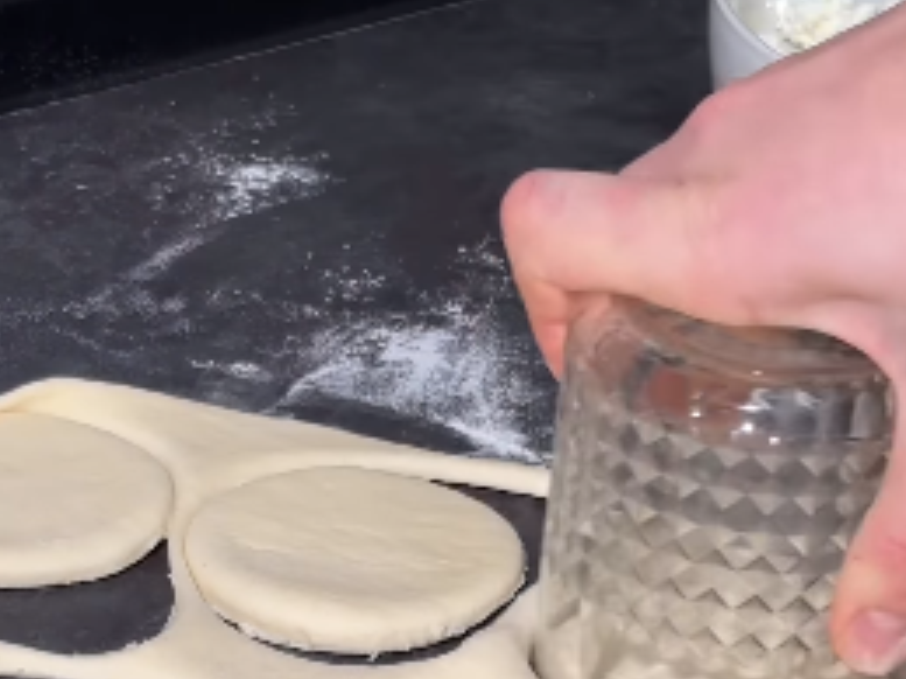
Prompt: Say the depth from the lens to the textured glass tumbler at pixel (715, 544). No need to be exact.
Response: Maybe 86 centimeters.

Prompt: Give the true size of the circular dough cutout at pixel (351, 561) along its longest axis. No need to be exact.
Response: 8 centimeters end to end.

